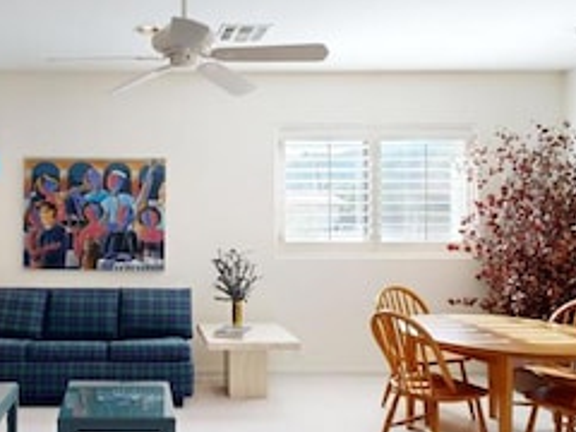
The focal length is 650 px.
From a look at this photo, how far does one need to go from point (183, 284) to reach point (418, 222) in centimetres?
212

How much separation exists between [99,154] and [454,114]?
10.0ft

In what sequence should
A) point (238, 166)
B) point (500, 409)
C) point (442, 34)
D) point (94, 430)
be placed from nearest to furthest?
point (94, 430), point (500, 409), point (442, 34), point (238, 166)

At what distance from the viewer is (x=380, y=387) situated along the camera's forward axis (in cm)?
547

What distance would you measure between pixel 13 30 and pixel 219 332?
8.79 feet

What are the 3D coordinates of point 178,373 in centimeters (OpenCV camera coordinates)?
(-80, 113, 466)

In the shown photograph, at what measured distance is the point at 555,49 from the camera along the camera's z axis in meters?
5.34

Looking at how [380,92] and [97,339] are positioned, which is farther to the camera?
[380,92]

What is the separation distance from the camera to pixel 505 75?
612 cm

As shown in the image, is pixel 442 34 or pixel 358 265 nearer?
pixel 442 34

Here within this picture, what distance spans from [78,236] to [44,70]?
1431mm

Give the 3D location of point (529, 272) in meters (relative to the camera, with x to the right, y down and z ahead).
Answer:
(1.69, 0.41, 5.41)

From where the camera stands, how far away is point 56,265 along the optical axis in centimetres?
529

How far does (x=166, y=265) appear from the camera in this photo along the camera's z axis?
5.53m

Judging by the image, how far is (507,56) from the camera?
5.51 metres

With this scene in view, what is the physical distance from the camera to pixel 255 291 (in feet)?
18.8

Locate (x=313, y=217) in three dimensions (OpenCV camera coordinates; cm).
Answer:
(16, 1, 593)

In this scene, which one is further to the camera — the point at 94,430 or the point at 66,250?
the point at 66,250

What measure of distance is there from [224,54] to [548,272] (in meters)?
3.25

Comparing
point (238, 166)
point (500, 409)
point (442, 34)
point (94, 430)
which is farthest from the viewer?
point (238, 166)

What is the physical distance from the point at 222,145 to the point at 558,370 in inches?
114

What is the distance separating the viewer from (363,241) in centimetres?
602

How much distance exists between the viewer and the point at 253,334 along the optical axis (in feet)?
16.7
